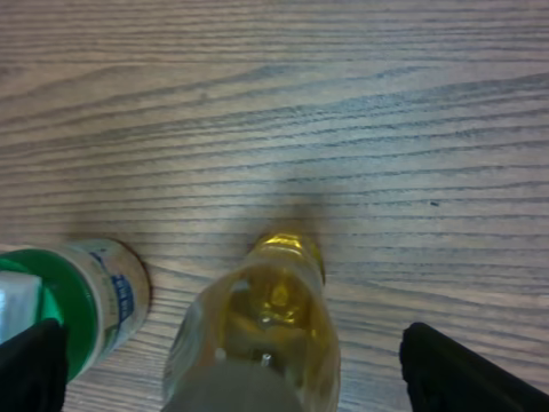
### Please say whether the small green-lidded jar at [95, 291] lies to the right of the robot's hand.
No

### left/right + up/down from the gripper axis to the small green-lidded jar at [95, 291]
Left by 69 mm; down by 37 mm

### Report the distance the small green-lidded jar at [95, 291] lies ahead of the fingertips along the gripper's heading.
67 mm

